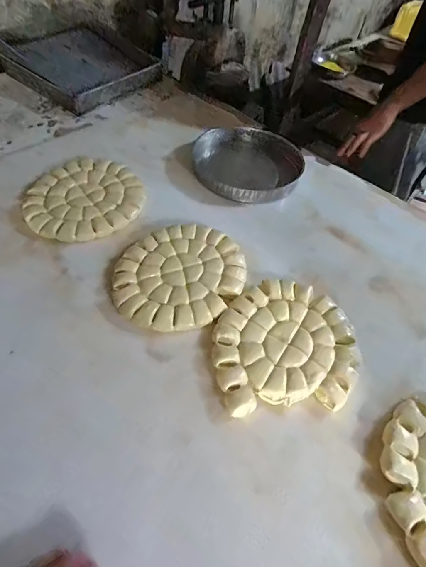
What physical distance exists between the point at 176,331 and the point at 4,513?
0.35 metres

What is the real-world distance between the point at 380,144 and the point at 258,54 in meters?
1.47

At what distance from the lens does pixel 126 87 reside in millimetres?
1097

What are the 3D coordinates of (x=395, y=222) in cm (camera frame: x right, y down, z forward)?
(48.7, -16.3, 88.7)

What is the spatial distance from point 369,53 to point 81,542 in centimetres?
190.0

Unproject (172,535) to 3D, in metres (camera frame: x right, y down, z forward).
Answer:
(-0.056, 0.343, 0.468)

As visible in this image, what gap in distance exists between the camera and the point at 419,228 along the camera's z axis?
0.88 meters

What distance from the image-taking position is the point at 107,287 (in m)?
0.66

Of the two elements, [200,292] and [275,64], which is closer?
[200,292]

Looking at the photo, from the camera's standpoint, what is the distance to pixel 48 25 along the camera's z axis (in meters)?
1.36

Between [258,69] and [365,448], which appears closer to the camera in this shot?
[365,448]

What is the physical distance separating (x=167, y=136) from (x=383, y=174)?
77.5 centimetres

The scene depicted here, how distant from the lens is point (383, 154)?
1.14 m

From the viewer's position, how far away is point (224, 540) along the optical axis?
46.6cm

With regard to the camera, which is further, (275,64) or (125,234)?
(275,64)

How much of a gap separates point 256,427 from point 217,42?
53.30 inches

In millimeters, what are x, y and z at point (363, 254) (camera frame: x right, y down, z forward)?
(357, -71, 792)

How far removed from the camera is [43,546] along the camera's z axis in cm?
44.2

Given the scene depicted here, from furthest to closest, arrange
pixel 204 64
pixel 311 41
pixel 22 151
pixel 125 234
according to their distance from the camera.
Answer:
pixel 311 41
pixel 204 64
pixel 22 151
pixel 125 234

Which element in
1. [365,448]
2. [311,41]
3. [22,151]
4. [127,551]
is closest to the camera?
[127,551]

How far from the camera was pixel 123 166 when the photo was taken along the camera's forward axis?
866mm

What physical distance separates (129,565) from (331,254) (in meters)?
0.68

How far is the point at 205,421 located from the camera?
546 mm
